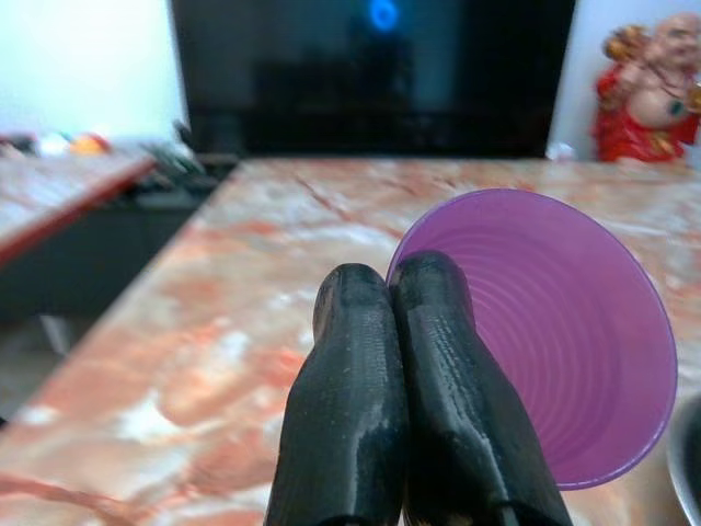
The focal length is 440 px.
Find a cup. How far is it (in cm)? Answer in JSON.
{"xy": [552, 329], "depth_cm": 14.3}
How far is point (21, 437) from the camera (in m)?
0.260
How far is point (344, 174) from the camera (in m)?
0.789
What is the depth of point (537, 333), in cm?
14.6
